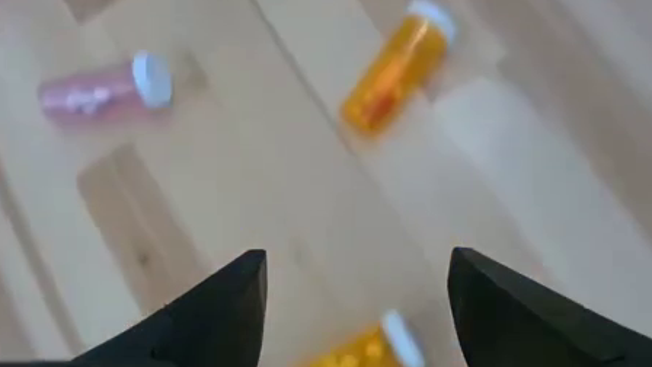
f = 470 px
<question>Left or right: which way does the orange medicine bottle at x=405, y=64 travel to reach the pink bottle at x=117, y=92 in this shot?</question>
<answer>Left</answer>
<question>Is the 5 cm opening of the gripper too small for the pink bottle at x=117, y=92? Yes or no?</question>
<answer>No</answer>
<question>Is the orange medicine bottle at x=405, y=64 less wide than 4 cm? Yes or no?</question>
<answer>Yes</answer>
